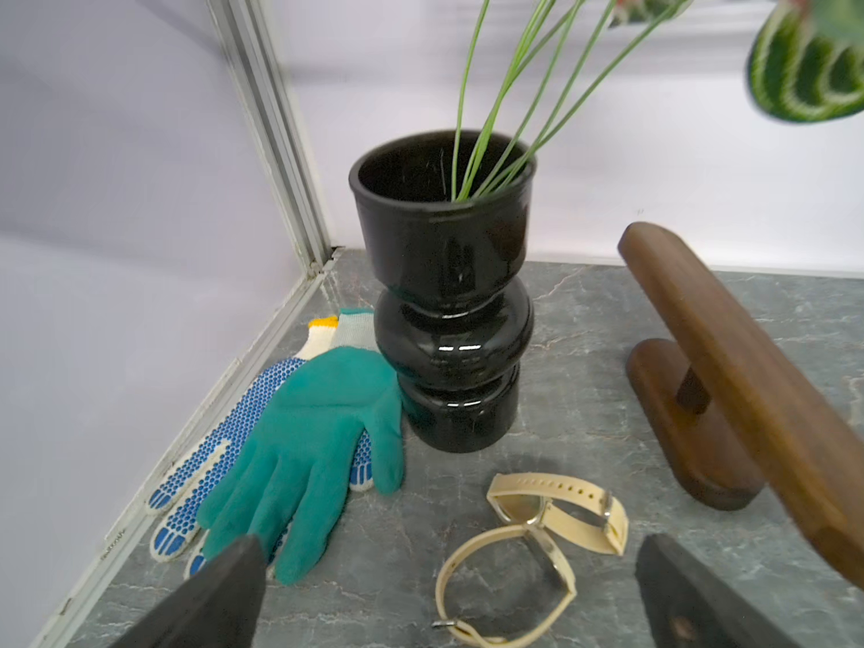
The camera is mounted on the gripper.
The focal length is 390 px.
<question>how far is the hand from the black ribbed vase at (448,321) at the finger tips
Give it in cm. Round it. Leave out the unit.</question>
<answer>14</answer>
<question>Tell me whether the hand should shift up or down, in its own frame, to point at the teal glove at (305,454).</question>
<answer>down</answer>
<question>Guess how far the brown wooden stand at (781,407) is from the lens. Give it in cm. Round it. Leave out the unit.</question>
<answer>19</answer>
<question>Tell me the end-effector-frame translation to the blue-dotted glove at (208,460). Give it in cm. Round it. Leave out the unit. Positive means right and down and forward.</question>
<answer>(-17, 12, 16)</answer>
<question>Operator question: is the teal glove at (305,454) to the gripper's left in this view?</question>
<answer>yep</answer>
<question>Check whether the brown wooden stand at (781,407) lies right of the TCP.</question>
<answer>yep</answer>
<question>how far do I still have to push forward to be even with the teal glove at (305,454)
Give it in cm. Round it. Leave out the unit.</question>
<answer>15</answer>
